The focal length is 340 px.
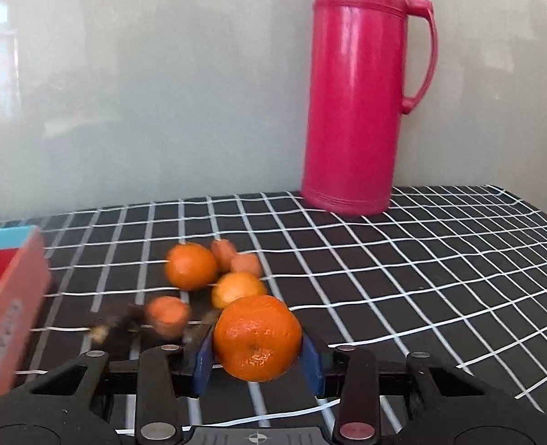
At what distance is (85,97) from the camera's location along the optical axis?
405 mm

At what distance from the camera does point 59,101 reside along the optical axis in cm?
39.4

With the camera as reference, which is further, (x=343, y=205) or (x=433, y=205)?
(x=433, y=205)

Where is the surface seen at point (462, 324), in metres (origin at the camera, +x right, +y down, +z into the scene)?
(0.170, 0.087, 0.256)

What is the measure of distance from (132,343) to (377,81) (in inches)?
15.47

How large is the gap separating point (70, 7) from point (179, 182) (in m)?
0.327

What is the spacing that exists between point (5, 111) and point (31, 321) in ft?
1.168

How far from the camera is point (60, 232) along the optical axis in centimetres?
36.9

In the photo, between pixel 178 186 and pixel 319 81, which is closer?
pixel 319 81

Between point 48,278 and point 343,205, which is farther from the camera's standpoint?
point 343,205

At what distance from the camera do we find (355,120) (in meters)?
0.410

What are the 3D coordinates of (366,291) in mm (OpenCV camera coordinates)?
(86, 62, 299)

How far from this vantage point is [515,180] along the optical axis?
0.688m

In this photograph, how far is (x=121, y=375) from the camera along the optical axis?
0.276 ft

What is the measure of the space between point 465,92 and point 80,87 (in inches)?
26.43

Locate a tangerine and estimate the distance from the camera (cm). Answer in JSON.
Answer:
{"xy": [257, 338], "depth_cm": 11.8}

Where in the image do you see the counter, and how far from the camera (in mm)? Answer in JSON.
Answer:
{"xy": [394, 265], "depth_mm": 342}

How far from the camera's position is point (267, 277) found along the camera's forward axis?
1.017ft

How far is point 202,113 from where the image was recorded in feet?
1.524
